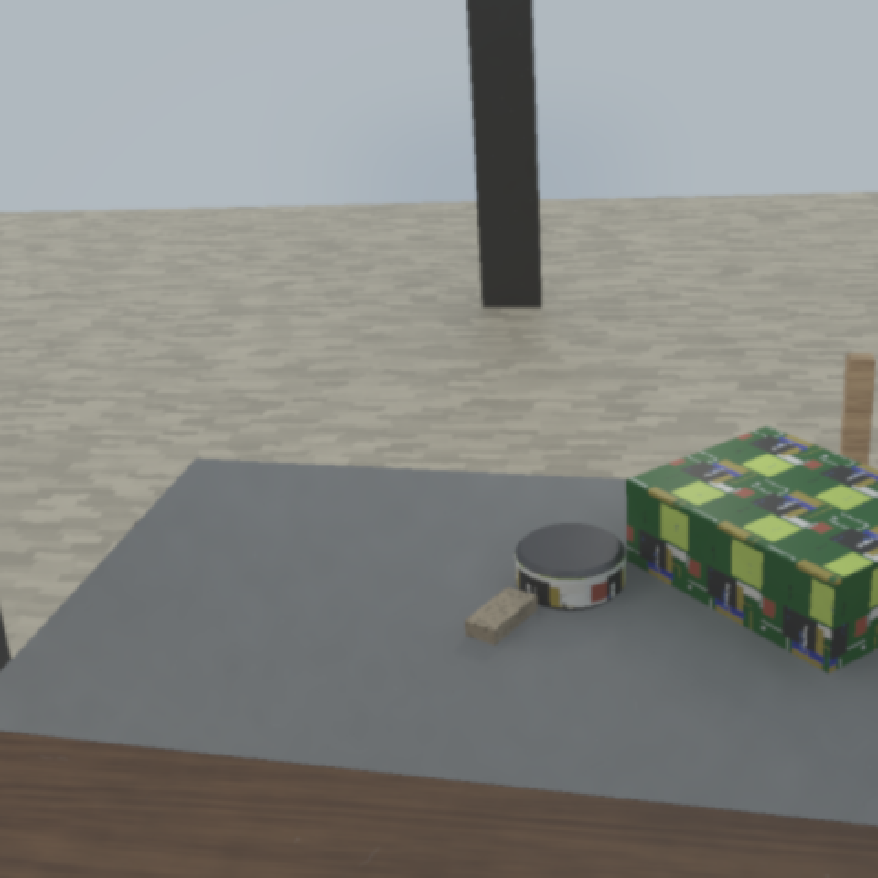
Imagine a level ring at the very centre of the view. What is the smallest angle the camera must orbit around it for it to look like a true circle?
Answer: 66°
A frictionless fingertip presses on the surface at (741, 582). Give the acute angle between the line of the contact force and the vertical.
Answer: 90°
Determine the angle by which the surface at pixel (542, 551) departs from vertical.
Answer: 90°
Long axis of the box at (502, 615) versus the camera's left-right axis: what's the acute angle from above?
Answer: 54°
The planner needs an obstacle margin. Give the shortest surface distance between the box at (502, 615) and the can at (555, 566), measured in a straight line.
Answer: 4 mm
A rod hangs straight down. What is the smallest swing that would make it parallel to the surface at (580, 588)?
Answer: 0°
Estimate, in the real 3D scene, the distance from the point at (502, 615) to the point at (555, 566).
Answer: 58 mm
